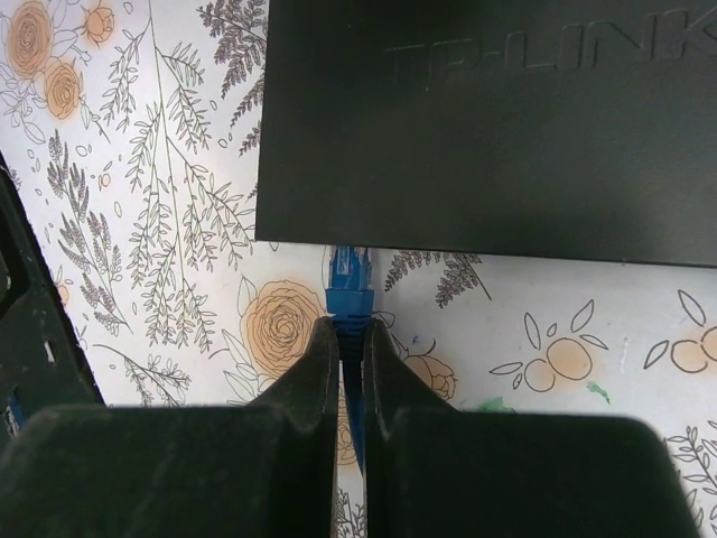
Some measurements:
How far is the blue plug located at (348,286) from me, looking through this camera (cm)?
14.1
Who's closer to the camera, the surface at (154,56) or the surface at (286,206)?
surface at (286,206)
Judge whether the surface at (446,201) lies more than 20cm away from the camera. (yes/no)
No.
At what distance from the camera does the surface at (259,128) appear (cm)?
17.1
